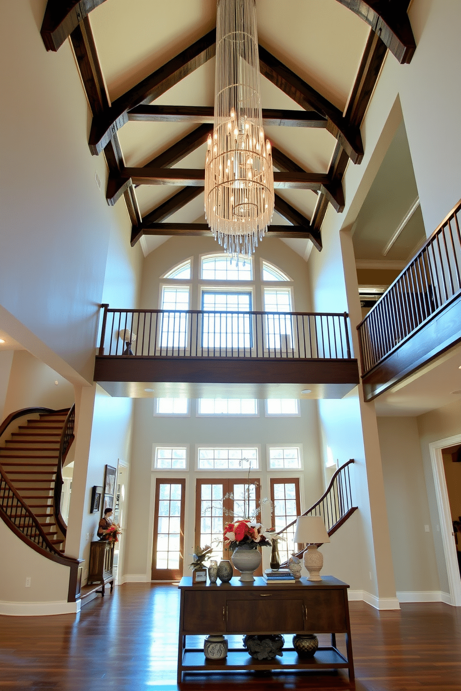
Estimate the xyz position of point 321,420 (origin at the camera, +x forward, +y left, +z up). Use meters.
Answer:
(10.12, -2.02, -1.67)

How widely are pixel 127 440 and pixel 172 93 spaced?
6.80 metres

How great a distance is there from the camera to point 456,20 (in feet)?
14.7

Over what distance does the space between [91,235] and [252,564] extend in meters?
5.16

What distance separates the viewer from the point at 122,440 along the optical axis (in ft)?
30.3

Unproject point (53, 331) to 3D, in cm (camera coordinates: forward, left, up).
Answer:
(542, 209, 17)

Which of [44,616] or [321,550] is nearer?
[44,616]

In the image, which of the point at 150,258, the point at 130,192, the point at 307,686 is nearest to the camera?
the point at 307,686

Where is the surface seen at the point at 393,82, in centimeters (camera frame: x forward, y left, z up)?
(600, -214, 344)

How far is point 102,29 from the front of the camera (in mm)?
6113

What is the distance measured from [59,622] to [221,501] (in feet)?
16.1

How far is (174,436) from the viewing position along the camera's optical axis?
10391 millimetres

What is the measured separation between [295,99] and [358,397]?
16.4 ft

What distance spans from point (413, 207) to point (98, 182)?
5.55 meters

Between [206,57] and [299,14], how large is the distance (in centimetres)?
165

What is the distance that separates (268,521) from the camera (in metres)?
9.87

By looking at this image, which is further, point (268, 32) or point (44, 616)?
point (268, 32)

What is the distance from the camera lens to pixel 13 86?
4289 millimetres

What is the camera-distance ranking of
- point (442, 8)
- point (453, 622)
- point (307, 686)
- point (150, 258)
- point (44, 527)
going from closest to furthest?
point (307, 686)
point (442, 8)
point (453, 622)
point (44, 527)
point (150, 258)

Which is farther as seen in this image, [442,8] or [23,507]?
[23,507]

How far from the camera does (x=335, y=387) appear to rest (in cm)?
759

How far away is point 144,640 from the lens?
4.74m

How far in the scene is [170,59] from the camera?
23.9ft
